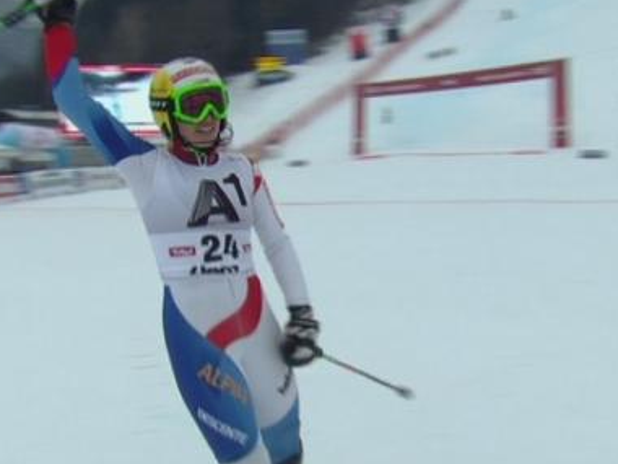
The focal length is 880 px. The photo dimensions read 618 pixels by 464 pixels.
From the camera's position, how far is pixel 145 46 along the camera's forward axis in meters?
65.9

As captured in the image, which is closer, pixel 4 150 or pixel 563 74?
pixel 563 74

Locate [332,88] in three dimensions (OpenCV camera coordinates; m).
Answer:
(1.17, -7.21, 44.67)

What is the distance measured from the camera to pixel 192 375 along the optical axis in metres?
2.81

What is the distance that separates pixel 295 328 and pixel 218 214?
47 centimetres

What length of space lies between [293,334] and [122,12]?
70.9 meters

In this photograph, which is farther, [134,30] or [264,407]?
[134,30]

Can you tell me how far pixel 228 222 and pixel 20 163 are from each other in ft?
117

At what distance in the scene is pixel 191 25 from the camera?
66.5m

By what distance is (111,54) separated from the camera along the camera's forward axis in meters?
67.7

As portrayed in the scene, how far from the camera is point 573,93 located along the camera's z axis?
34773 mm

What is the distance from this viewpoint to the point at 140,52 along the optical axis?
6589cm

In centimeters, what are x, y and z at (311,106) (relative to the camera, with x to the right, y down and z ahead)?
(10, -582, 4114)

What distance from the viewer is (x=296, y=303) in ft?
10.2

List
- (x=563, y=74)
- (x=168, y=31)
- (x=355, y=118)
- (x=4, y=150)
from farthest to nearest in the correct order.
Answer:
(x=168, y=31)
(x=4, y=150)
(x=355, y=118)
(x=563, y=74)

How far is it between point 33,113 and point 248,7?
21.1 meters

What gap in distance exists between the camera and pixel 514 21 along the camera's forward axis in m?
47.2

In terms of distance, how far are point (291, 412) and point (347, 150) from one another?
98.7 ft

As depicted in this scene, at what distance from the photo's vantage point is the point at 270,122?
140ft

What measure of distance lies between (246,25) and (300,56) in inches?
544

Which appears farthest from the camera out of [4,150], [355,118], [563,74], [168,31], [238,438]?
[168,31]

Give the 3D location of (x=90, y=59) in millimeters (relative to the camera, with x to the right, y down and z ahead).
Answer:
(-16652, -13125, 66472)
